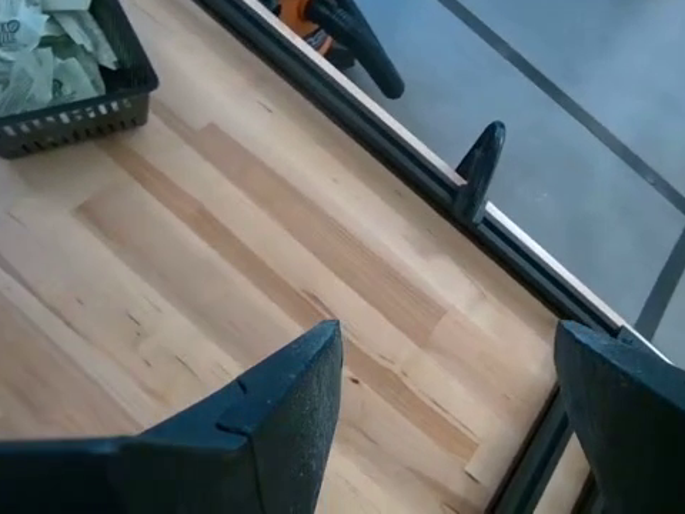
**How far apart sideways are the gripper tips and the basket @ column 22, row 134, and in what direction?**
Probably 23.8 cm to the left.

**To have my jaws aim straight at the basket, which way in my camera view: up or down?**
Up, in its own frame.

**Ignoring left-right and up-down, how far ahead of the fingers along the gripper's axis is the black frame rail?**
25.9 cm or so.

**How far does the hand have to reach forward to get level with the basket?**
Still 17.9 cm.

